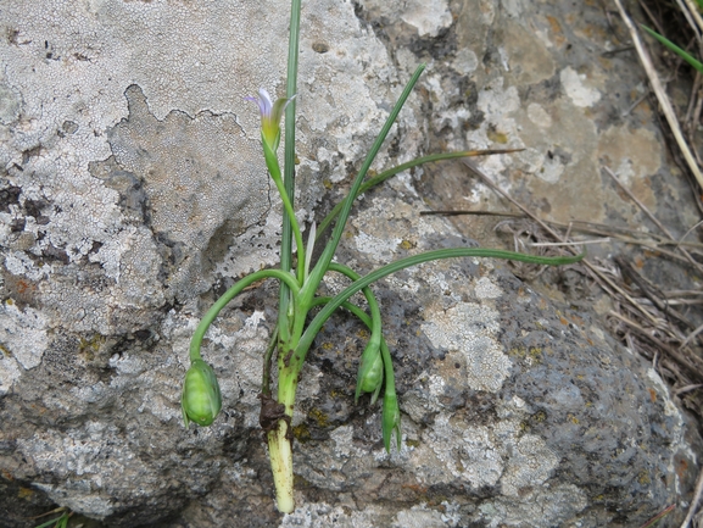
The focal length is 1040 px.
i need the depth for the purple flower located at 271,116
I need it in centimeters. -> Its depth is about 19.2 centimeters.
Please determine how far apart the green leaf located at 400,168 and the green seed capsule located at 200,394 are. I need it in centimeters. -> approx 6.9 centimeters
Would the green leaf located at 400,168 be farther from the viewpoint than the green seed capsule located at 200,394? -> Yes
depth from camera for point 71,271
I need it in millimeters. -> I'd estimate 204 millimeters.
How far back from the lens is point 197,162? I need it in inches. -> Roughly 8.4 inches from the viewpoint.
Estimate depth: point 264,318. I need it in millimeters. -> Somewhere near 213 millimeters.
